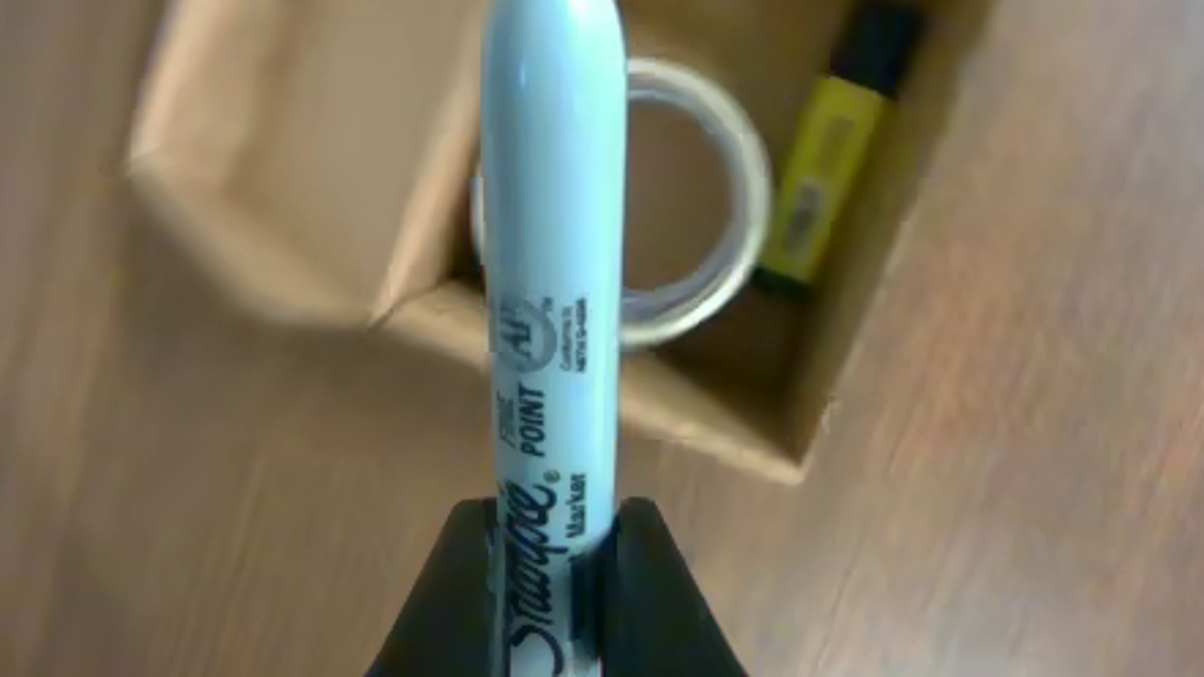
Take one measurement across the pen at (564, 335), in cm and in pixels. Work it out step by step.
Actual size ~ 1.2 cm
Edge pixels: (490, 335), (618, 335)
Size in pixels = 618 - 490 = 128 px
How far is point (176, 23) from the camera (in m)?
0.335
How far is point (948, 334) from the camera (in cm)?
34.4
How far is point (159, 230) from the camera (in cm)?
38.8
